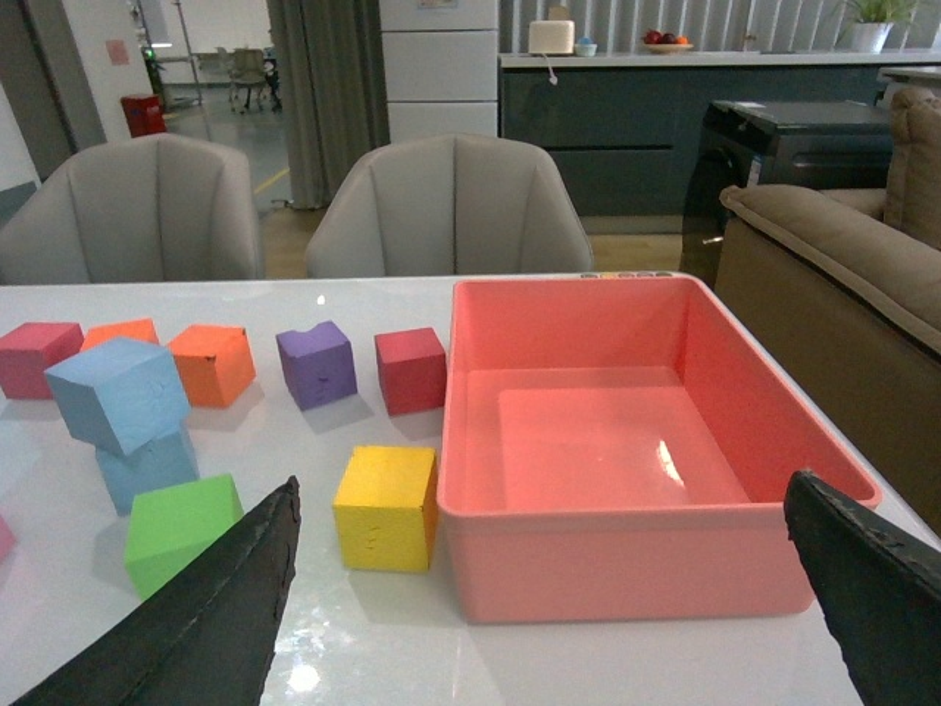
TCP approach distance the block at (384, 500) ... 20.8cm
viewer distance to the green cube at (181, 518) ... 36.8cm
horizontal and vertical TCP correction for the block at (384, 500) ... Left by 6.6cm and down by 20.1cm
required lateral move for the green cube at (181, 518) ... Left
